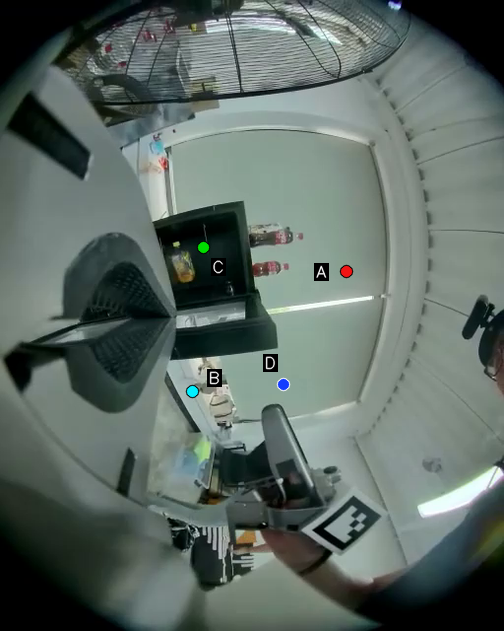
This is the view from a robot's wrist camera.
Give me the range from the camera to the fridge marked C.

67.5 centimetres

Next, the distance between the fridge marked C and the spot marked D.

171.3 centimetres

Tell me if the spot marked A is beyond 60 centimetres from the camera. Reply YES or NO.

YES

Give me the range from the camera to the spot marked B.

143.0 centimetres

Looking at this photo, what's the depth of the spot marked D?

171.0 centimetres

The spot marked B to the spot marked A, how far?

200.1 centimetres

